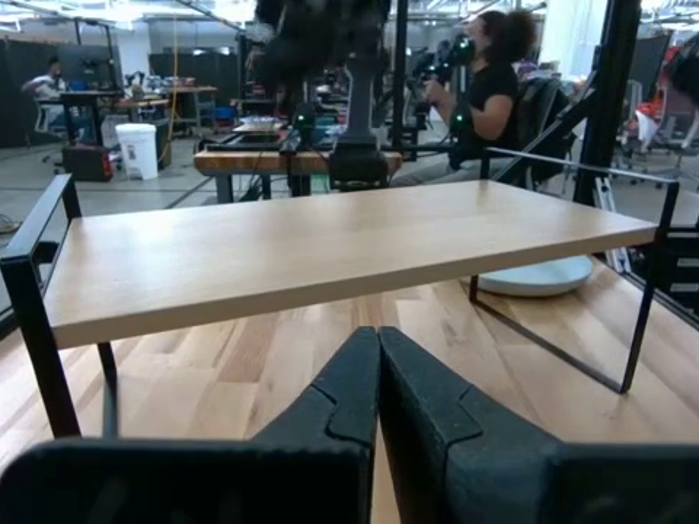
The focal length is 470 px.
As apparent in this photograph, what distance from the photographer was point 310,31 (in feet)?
1.701

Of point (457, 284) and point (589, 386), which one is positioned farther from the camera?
point (457, 284)

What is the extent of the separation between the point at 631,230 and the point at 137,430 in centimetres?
40.0

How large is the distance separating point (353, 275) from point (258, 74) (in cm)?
35.2

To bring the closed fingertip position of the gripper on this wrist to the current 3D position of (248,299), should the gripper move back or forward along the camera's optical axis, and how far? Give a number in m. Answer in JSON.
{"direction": "forward", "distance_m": 0.126}

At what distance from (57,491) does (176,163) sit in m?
5.847

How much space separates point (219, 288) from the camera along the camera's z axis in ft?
0.795

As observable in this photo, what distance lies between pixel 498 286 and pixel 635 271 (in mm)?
214

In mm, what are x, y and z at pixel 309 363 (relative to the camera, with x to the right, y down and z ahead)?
(-38, 96, 447)

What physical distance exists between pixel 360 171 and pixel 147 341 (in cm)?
40.0

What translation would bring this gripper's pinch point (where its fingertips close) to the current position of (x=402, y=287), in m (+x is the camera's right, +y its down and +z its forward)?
(0.023, -0.005, 0.164)

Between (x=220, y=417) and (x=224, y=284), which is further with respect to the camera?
(x=220, y=417)

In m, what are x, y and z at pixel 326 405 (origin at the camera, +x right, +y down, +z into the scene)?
(-0.003, 0.020, 0.067)

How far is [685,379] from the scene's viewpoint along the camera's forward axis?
0.427 meters

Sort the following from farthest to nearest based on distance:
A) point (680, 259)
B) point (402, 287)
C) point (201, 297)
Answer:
point (680, 259) → point (402, 287) → point (201, 297)

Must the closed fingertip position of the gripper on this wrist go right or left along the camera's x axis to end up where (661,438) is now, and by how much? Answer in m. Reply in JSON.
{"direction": "right", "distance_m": 0.227}

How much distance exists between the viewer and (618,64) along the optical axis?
0.665 meters

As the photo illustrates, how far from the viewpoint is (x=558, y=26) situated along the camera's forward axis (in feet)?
13.830

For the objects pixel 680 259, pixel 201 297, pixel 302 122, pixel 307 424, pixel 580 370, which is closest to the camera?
pixel 307 424

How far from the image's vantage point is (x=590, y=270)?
62.2cm

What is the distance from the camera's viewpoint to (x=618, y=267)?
2.164ft

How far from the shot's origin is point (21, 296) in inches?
7.38

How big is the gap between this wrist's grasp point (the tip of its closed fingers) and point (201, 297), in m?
0.147

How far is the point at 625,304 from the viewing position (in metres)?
0.569

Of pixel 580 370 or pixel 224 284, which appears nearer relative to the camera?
pixel 224 284

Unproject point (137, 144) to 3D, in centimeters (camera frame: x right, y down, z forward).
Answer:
(-226.0, -124.8, 495.3)

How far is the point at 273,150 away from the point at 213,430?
1.569 meters
